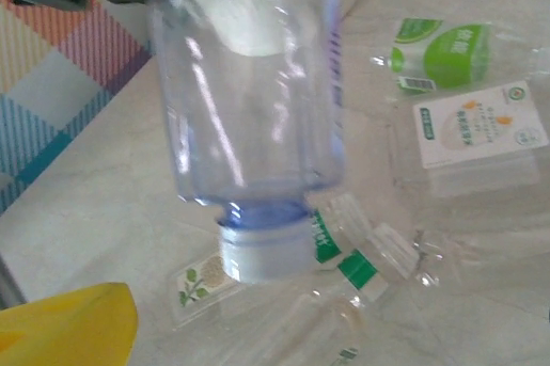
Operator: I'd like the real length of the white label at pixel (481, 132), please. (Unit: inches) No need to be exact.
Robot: At full length, the white label at pixel (481, 132) measures close to 3 inches.
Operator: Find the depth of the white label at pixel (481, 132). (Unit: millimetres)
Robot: Looking through the camera, the white label at pixel (481, 132) is about 306 millimetres away.
